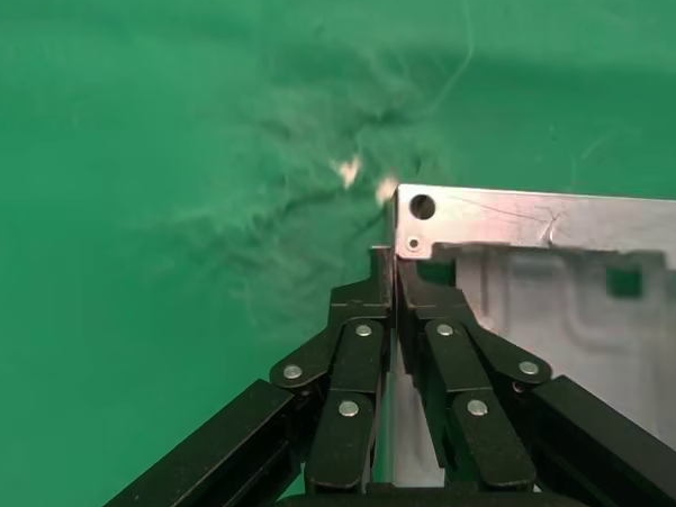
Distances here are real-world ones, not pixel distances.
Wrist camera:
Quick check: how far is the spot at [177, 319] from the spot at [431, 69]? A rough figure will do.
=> 129 mm.
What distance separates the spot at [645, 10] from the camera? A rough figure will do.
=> 188 mm.
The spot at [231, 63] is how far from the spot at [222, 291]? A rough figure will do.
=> 81 mm.
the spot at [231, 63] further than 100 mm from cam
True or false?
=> True.
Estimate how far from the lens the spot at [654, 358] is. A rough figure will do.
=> 162 mm.
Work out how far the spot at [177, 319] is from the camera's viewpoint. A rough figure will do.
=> 173 mm.
